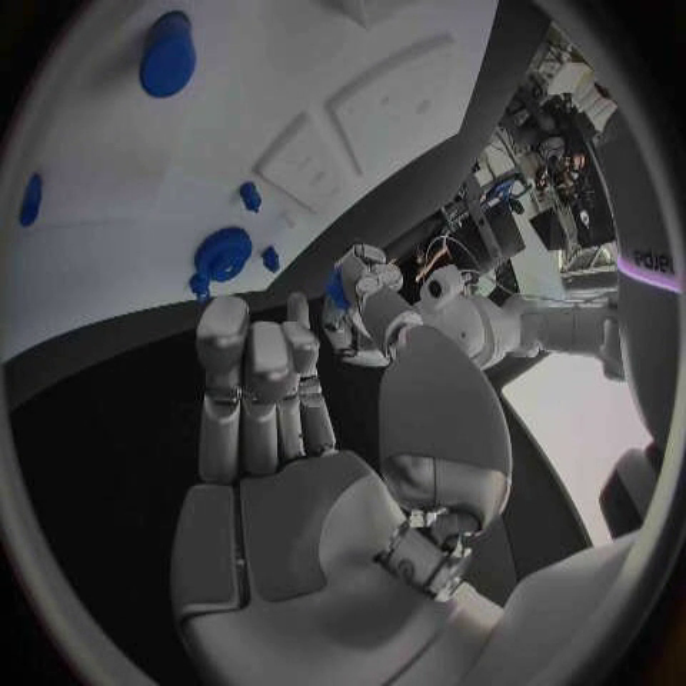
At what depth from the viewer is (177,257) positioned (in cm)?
13.7

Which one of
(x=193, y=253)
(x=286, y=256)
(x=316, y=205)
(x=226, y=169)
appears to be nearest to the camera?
(x=226, y=169)

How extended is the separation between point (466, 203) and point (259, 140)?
4.480ft

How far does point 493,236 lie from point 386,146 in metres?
1.21

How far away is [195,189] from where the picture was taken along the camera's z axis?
0.10 metres

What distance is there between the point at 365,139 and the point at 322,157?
4.6cm

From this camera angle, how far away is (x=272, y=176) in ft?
0.42

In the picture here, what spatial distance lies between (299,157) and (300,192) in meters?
0.04

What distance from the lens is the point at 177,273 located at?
0.15 metres

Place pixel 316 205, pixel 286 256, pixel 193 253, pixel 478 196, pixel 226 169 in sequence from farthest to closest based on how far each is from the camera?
pixel 478 196, pixel 286 256, pixel 316 205, pixel 193 253, pixel 226 169

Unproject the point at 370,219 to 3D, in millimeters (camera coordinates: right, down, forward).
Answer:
(68, -199, 355)

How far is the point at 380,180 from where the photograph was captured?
0.23m

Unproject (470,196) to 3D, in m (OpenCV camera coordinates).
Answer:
(0.848, -0.743, 0.914)

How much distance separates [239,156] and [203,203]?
1.64 inches

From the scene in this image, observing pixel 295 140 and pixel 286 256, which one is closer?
pixel 295 140

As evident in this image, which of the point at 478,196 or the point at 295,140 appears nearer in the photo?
the point at 295,140

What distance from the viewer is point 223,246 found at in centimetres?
15.4

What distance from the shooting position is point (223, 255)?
16.1 cm

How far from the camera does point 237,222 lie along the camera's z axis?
159mm

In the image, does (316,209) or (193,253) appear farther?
(316,209)

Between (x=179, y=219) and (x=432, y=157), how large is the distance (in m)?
0.34

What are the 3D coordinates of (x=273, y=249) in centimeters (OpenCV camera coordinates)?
(-8.4, -9.9, 23.6)

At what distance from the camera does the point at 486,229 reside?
35.72 inches
